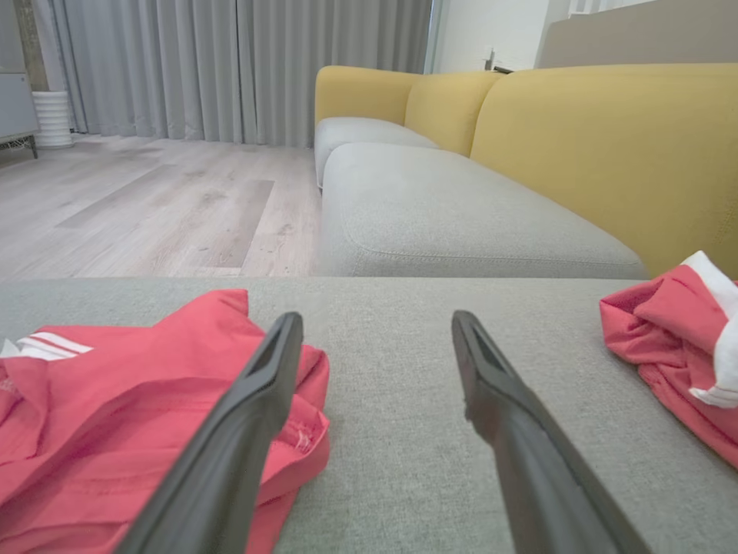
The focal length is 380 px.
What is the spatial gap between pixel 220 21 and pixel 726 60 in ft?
10.678

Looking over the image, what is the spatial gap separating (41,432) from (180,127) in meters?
3.652

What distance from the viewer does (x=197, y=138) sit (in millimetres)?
3288

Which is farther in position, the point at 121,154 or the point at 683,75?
the point at 121,154

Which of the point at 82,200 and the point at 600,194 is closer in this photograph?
the point at 600,194

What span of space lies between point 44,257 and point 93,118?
2639mm

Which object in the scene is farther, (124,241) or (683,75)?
(124,241)

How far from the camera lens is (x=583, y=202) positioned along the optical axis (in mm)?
899

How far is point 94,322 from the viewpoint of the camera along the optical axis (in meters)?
0.293

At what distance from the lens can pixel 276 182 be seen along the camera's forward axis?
219.4 cm

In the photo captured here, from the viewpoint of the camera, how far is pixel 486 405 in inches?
3.13

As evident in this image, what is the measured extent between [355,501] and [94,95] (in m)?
3.938

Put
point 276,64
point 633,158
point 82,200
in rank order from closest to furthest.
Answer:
1. point 633,158
2. point 82,200
3. point 276,64

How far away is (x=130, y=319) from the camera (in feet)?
0.975

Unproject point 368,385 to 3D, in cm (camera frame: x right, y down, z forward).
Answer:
(0.0, 6.8, 23.4)

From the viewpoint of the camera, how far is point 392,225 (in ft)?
2.047

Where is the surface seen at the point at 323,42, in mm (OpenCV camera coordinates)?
(-371, -1915, 3129)

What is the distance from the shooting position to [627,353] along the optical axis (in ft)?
0.844

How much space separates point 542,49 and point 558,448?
6.587ft

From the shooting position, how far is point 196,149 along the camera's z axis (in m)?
2.913

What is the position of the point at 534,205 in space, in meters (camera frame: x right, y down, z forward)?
(0.352, -0.152, 0.797)

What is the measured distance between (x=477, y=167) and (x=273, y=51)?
8.682 ft

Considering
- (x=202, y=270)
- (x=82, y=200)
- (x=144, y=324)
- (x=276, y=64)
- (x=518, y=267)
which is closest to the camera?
(x=144, y=324)
